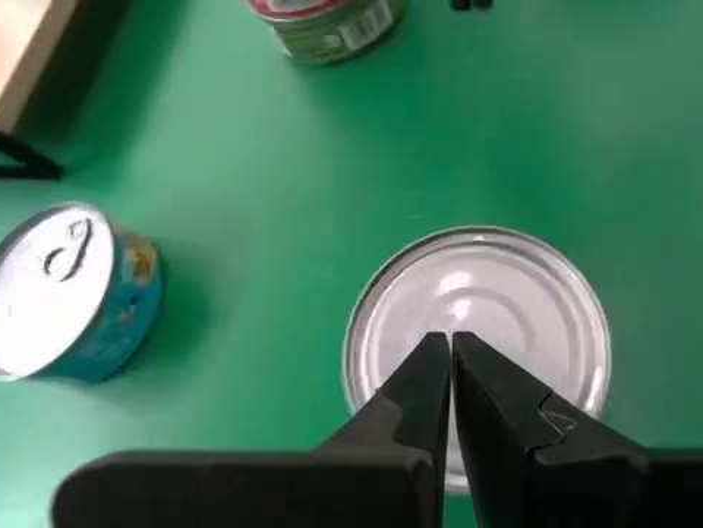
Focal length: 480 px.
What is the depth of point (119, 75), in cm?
31.3
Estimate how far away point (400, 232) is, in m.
0.211
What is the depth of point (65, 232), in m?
0.226
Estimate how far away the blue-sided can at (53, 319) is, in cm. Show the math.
True size: about 7.5 cm
Edges: (18, 379), (111, 223)
Size in pixels = sqrt((111 - 18)^2 + (379 - 223)^2) = 182 px
Depth = focal length * true size / size in pixels = 480 * 7.5 / 182 = 19.8 cm
